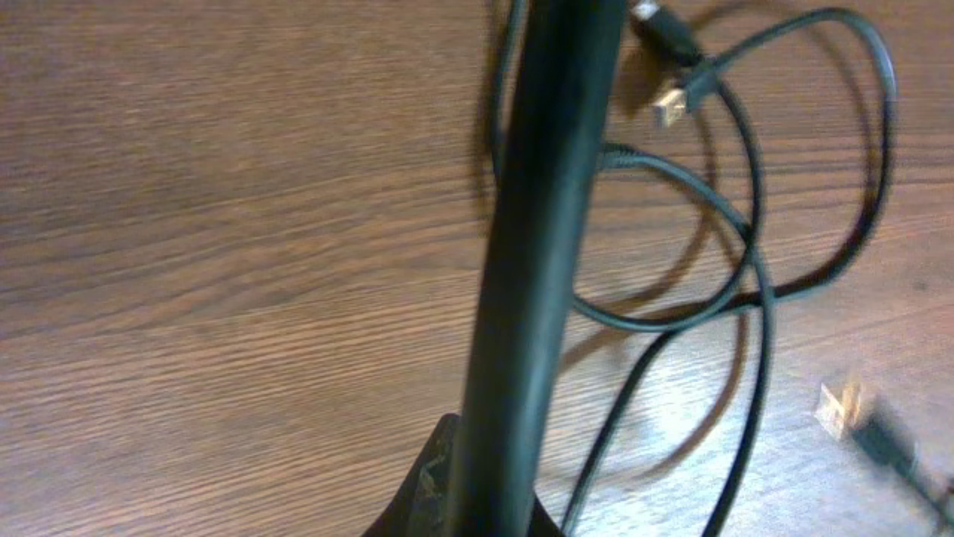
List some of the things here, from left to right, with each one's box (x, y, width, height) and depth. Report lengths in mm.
- black usb cable: [489, 0, 408, 537], 234 mm
- black usb cable: [815, 377, 139, 154], 253 mm

